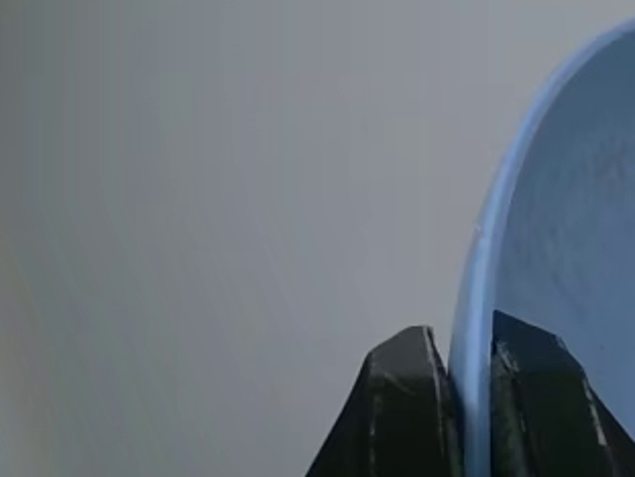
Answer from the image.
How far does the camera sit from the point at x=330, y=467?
That's 2.6 in.
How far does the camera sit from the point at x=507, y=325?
That's 3.1 in.
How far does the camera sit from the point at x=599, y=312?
That's 5.0 in.
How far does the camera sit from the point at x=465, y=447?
That's 2.9 in.
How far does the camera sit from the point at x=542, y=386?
That's 2.8 in.
